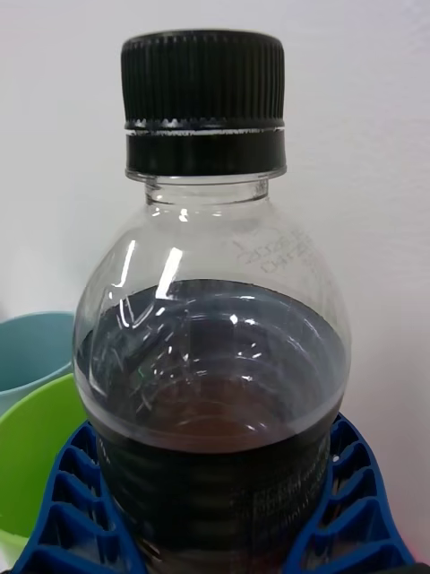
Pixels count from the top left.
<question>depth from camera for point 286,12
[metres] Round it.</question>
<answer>about 0.20 metres</answer>
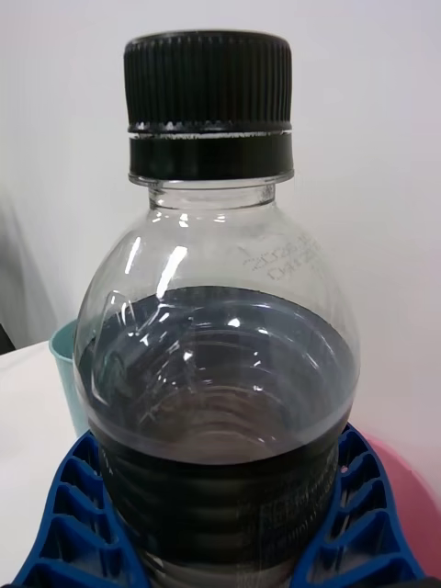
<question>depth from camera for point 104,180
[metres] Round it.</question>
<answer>about 0.63 metres</answer>
